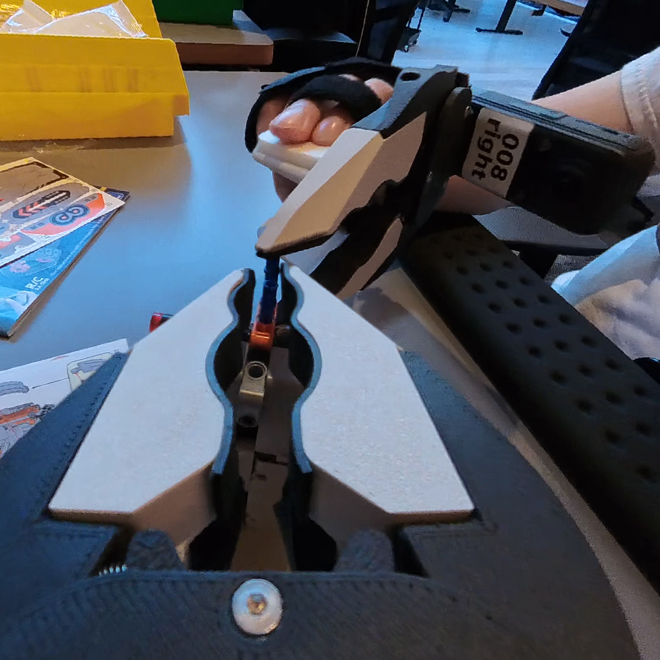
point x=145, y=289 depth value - 30.0 cm.
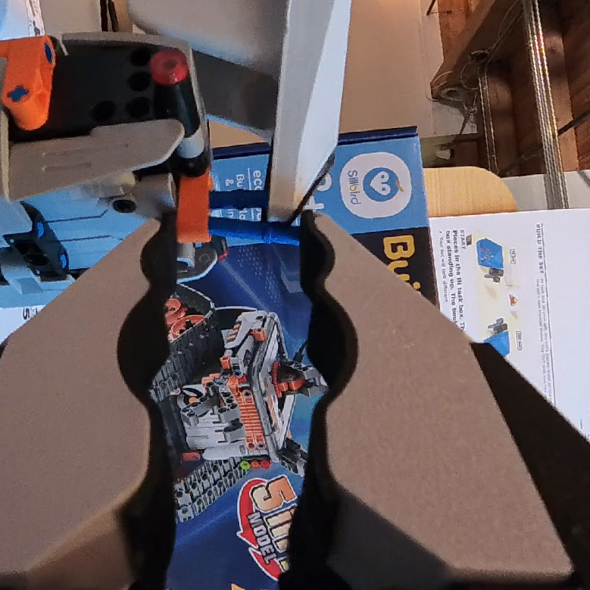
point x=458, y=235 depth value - 52.7 cm.
